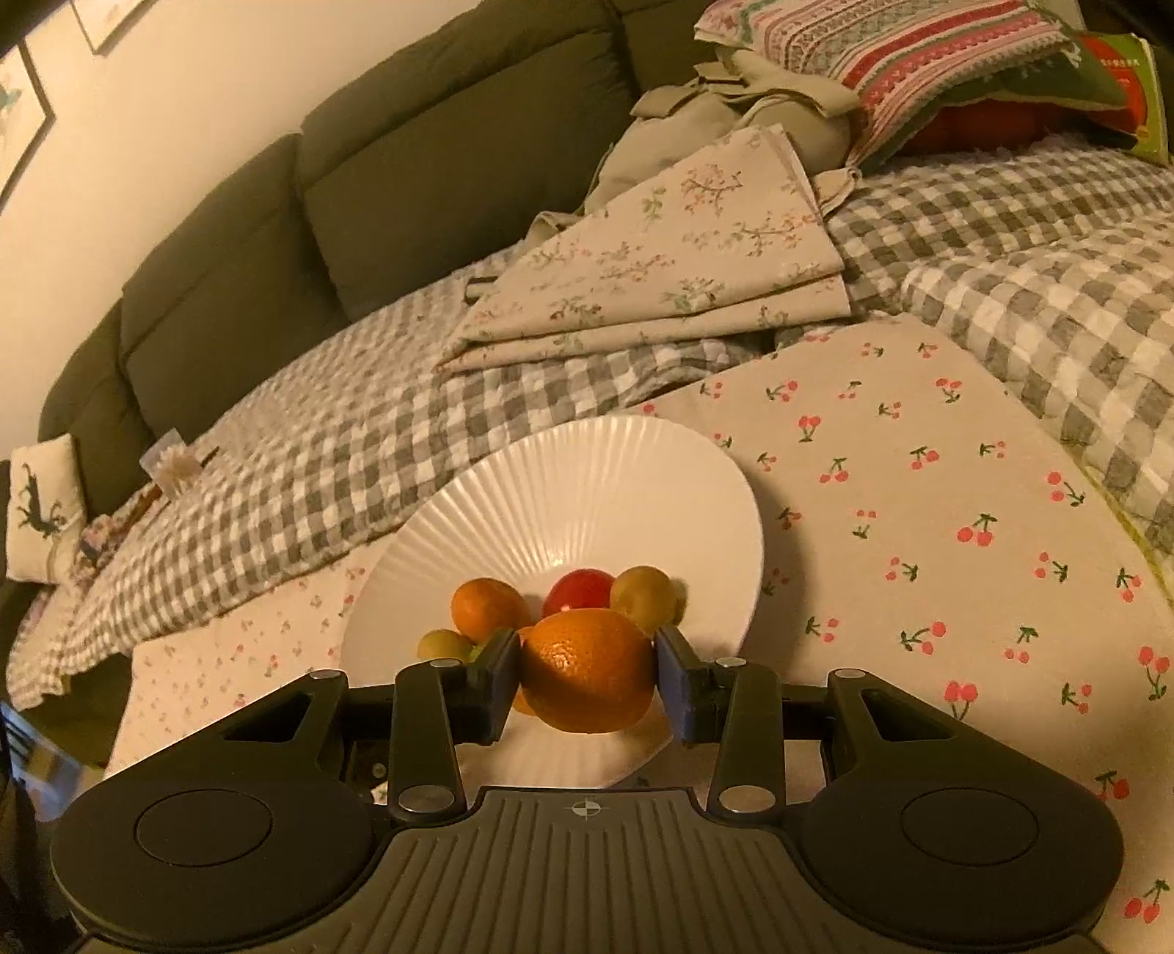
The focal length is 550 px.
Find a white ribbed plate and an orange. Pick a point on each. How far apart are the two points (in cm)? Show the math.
White ribbed plate: at (613, 494), depth ≈ 27.8 cm
Orange: at (588, 667), depth ≈ 12.2 cm
Difference across the image ≈ 4.5 cm
Depth difference = 27.8 - 12.2 = 15.6 cm
Straight-line distance = √(difference across the image² + depth difference²) = √(4.5² + 15.6²) = 16.2 cm
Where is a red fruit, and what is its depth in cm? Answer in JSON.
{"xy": [585, 588], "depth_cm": 22.5}
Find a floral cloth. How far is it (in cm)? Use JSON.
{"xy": [715, 246], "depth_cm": 37.4}
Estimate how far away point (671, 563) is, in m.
0.237
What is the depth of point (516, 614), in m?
0.250
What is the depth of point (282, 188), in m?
0.753
